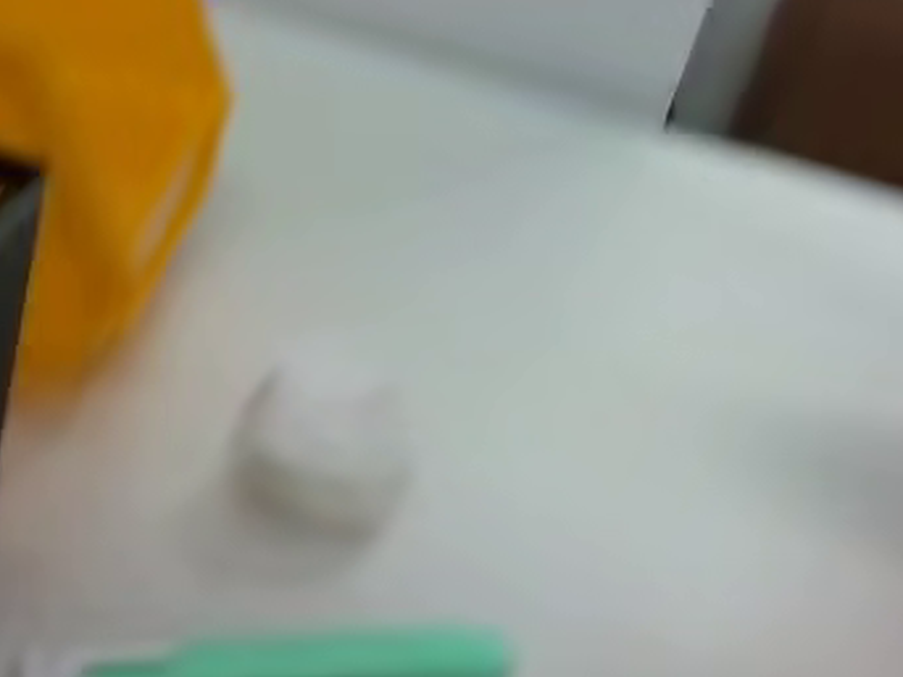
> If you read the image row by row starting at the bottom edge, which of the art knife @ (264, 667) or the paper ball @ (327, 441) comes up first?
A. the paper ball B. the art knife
B
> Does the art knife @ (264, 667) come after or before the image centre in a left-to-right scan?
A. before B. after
A
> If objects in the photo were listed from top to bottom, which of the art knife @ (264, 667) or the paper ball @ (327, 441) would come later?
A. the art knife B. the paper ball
A
